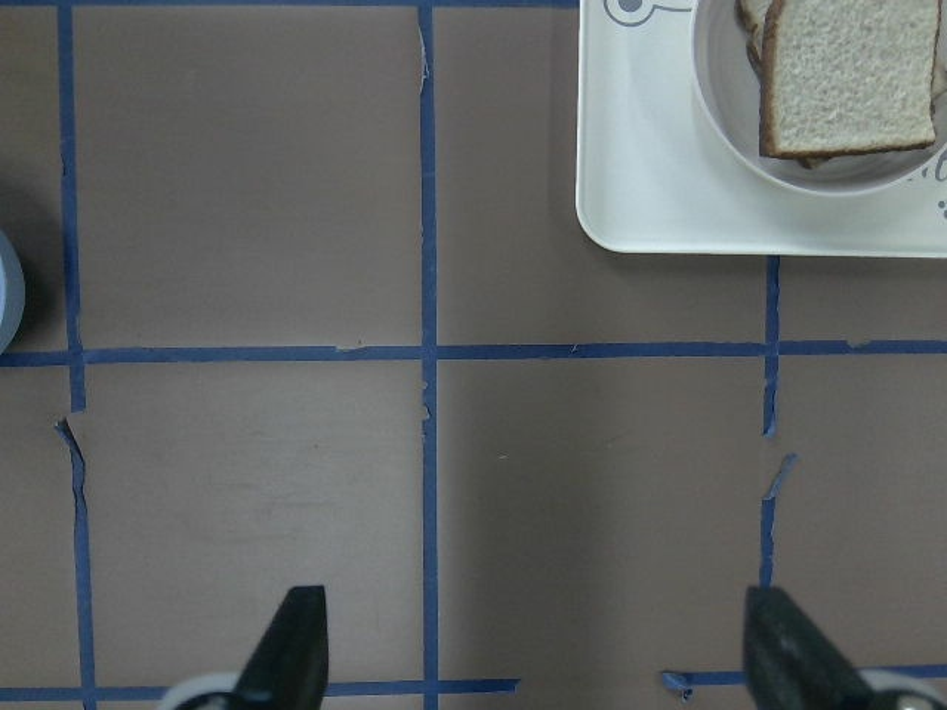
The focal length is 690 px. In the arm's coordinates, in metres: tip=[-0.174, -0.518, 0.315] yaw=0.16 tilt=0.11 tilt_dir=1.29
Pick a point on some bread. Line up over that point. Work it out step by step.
Bread: pixel (845, 73)
Spot straight below the gripper: (477, 435)
Gap right in the picture ~ 0.241 m
Gap up in the picture ~ 0.234 m
Picture right, in the arm's axes = (cos(yaw), sin(yaw)) = (cos(0.16), sin(0.16)) = (0.987, 0.159)
Picture up, in the arm's axes = (-sin(yaw), cos(yaw)) = (-0.159, 0.987)
Move = gap right * picture right + gap up * picture up = 0.241 * (0.987, 0.159) + 0.234 * (-0.159, 0.987) = (0.201, 0.269) m
New position = tip + move = (-0.174, -0.518) + (0.201, 0.269) = (0.027, -0.249) m
Distance to move = sqrt(0.201**2 + 0.269**2) = 0.336 m
Lined up before moving (within 0.02 m)? 0.336 >= 0.02, so no
